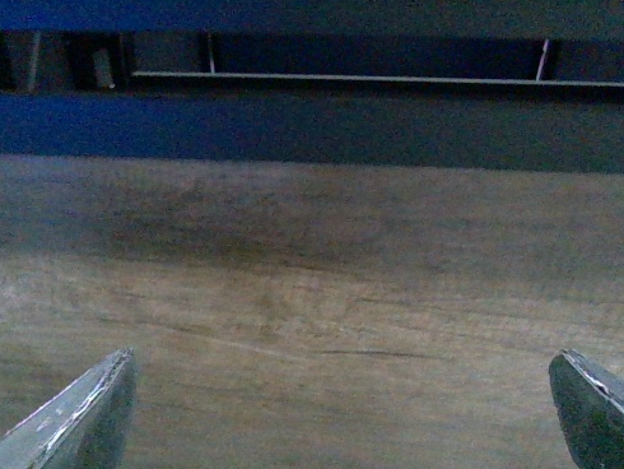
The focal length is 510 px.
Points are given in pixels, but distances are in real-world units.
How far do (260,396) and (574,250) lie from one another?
0.164m

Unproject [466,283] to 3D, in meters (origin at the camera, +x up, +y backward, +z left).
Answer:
(-0.022, -0.232, -0.070)

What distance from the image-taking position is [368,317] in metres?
0.238

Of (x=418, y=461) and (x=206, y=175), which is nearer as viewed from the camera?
(x=206, y=175)

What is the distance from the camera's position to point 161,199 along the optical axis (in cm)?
22.7

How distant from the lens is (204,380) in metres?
0.252

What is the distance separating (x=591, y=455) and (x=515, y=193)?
150 mm

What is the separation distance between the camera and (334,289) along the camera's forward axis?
0.771 ft

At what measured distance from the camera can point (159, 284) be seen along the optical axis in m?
0.236

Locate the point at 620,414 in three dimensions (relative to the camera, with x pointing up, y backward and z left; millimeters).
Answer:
(-29, -82, -50)

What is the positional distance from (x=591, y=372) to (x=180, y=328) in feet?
0.625

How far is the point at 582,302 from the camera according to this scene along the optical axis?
0.230m

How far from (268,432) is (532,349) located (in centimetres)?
14.0

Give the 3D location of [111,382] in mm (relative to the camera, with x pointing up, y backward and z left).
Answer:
(-26, -86, 35)

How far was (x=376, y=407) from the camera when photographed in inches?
10.09

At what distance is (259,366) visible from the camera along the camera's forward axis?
25.0 centimetres

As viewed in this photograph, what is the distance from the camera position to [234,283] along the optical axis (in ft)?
0.772

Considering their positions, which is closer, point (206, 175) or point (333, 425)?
point (206, 175)

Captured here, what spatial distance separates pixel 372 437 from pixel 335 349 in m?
0.058

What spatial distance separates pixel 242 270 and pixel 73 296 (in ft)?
0.272
